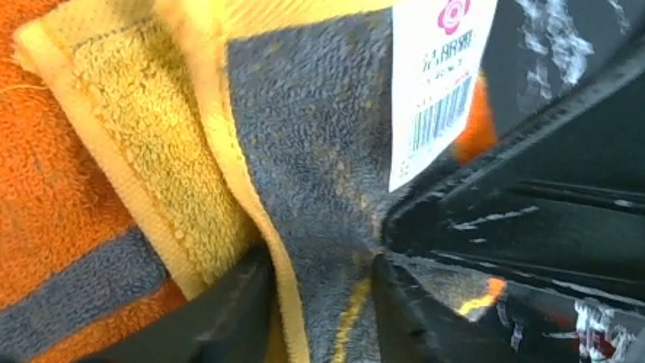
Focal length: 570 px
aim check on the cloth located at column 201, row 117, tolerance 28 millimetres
no

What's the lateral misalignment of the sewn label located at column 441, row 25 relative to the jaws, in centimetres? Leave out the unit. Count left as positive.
-2.6

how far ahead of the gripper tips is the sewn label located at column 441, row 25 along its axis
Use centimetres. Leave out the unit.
2.2

